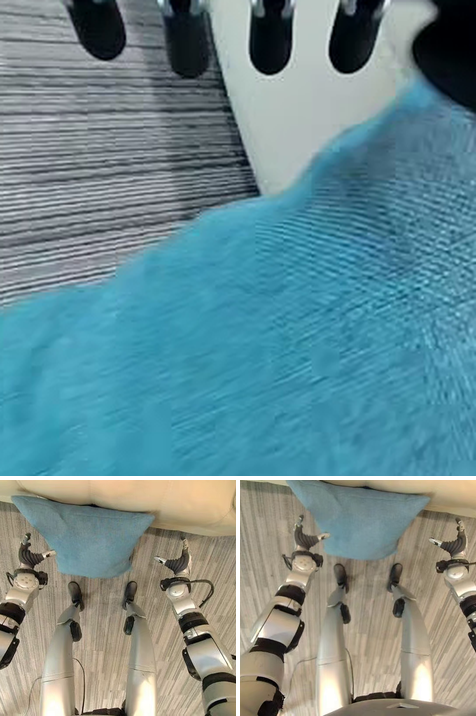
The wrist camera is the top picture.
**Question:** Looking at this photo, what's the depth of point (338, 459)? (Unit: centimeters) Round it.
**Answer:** Roughly 15 centimeters.

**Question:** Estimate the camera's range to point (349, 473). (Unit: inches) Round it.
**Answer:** Its depth is about 6 inches.

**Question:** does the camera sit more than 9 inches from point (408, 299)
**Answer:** No.

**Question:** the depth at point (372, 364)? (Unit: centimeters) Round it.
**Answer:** 15 centimeters, roughly.

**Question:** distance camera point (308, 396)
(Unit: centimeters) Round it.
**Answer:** Point (308, 396) sits about 15 centimeters away.

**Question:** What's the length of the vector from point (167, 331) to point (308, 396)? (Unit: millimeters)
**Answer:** Around 51 millimeters.

